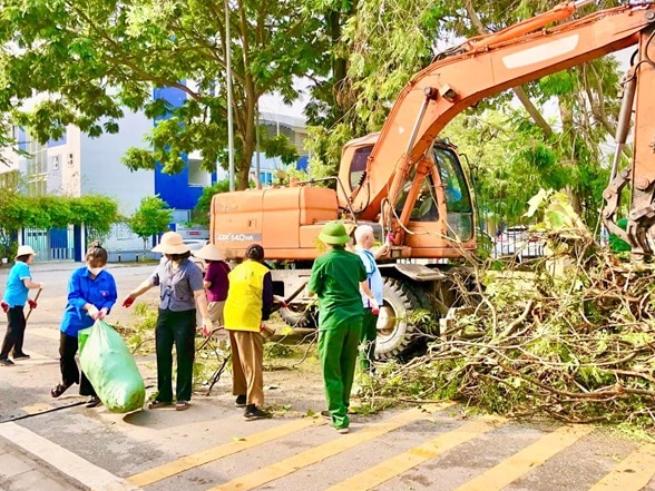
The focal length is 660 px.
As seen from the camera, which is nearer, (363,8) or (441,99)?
(441,99)

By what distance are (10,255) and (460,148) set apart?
67.0ft

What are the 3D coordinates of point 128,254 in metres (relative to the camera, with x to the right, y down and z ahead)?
(-10.47, 0.47, 34.30)

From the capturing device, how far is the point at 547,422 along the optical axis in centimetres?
547

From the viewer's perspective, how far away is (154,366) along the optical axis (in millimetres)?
7839

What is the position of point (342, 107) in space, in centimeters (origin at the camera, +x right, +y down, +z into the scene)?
(30, -280, 1335)

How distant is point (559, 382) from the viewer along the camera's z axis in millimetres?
5450

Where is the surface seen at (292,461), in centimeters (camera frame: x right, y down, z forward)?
(-25, 154, 467)

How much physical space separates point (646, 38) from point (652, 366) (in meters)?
2.99

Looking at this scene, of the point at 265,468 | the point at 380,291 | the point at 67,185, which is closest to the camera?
the point at 265,468

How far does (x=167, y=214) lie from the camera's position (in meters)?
33.6

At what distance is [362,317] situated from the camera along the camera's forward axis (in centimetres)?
556

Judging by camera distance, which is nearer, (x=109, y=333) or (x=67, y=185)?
(x=109, y=333)

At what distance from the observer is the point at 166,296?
605 cm

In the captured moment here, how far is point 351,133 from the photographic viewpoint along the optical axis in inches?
507

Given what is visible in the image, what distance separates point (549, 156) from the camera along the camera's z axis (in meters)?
9.48

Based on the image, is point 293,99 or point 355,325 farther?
point 293,99

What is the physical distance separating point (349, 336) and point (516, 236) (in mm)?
2857

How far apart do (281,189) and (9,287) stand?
373 cm

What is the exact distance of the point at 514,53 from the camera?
711 centimetres

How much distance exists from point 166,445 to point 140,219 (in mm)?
29103

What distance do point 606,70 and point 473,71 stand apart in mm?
3886

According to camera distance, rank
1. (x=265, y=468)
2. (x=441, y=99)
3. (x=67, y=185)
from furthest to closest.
(x=67, y=185), (x=441, y=99), (x=265, y=468)
